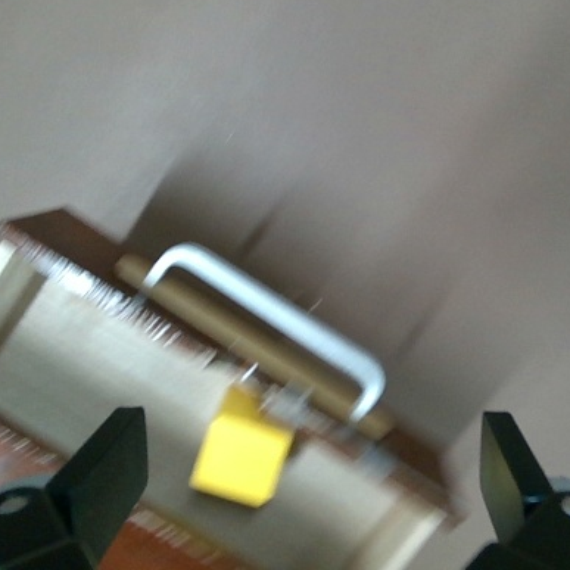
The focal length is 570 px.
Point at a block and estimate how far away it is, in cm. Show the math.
Location: (240, 449)
Edge pixels: (205, 432), (283, 462)
Span in pixels = √((283 − 205)² + (462 − 432)²) = 84 px
True span ≈ 5.4 cm
Distance from the camera = focal length × true span / span in pixels = 570 × 5.4 / 84 = 36.6 cm
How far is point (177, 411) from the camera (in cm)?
40.3
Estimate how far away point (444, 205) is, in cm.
49.8
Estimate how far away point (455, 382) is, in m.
0.527
